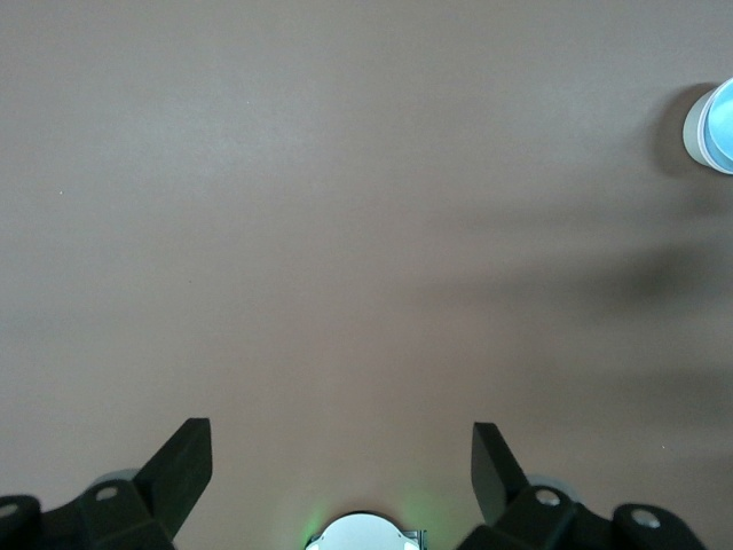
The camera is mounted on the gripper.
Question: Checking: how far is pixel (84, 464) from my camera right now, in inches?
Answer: 27.1 inches.

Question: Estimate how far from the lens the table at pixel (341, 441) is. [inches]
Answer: 26.6 inches.

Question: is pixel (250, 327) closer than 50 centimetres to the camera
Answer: No.

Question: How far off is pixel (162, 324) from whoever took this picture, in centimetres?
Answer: 63.5 centimetres.

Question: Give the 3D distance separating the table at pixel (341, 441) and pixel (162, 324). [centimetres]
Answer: 31.6 centimetres.

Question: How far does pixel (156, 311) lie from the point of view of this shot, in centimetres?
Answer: 63.1 centimetres.

